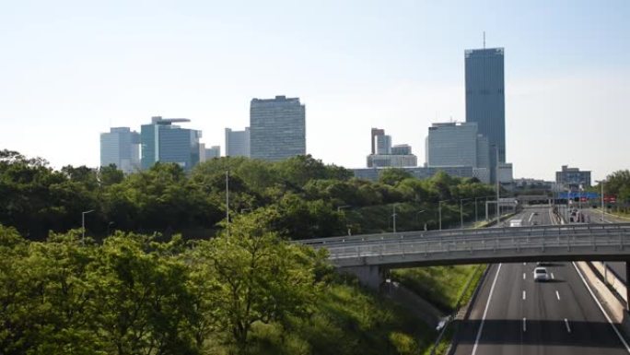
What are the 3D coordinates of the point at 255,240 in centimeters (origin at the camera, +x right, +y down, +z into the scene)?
(-287, 303, 3425)

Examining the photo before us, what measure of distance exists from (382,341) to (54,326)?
22.0m

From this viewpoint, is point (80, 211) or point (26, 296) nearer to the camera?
point (26, 296)

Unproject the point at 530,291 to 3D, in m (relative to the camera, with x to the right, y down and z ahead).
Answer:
(17.96, 9.54, 59.09)

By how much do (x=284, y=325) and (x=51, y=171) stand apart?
3954 cm

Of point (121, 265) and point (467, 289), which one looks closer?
point (121, 265)

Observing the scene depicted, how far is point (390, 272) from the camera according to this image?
56125 millimetres

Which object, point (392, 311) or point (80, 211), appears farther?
point (80, 211)

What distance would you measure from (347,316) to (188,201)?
39282 millimetres

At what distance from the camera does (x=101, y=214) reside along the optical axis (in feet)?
218

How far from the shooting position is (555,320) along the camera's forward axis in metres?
47.1

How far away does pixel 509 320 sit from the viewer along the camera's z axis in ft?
156

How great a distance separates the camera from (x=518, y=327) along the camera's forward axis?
45.2 metres

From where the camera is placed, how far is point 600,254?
43.2 meters

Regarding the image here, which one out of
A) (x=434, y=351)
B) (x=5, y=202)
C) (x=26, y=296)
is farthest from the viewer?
(x=5, y=202)

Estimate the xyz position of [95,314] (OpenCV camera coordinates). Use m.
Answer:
(-7.77, 4.85, 25.03)

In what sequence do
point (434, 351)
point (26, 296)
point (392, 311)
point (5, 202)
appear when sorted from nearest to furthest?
point (26, 296) → point (434, 351) → point (392, 311) → point (5, 202)

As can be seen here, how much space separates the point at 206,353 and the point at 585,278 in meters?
48.6

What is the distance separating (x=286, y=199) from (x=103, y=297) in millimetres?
52798

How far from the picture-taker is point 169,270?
2645cm

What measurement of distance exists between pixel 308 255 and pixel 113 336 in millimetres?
16582

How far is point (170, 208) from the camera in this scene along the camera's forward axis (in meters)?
73.7

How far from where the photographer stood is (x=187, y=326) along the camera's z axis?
87.8ft
